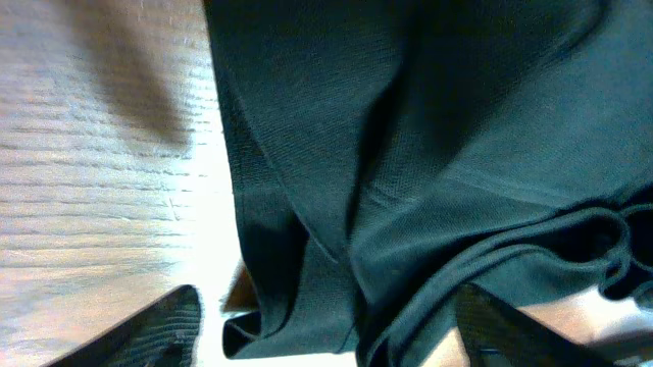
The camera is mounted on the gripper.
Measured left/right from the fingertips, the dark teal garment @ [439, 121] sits 3.6 cm to the right.
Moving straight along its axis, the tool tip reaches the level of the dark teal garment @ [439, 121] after 3.3 cm.
